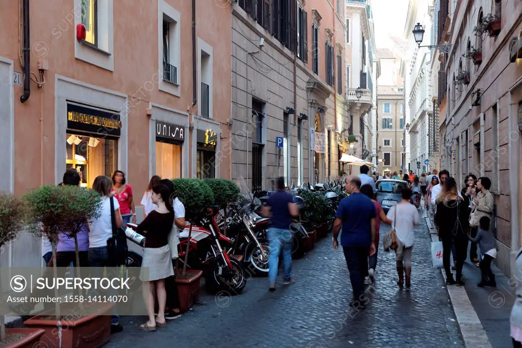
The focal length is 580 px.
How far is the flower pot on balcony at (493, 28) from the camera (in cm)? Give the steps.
Opposite edges: (494, 19), (494, 37)
Actual span: about 30.7 cm
Span in the image = 37 - 19 = 18 px
Depth = focal length * actual span / span in the image = 580 * 30.7 / 18 = 989.2 cm
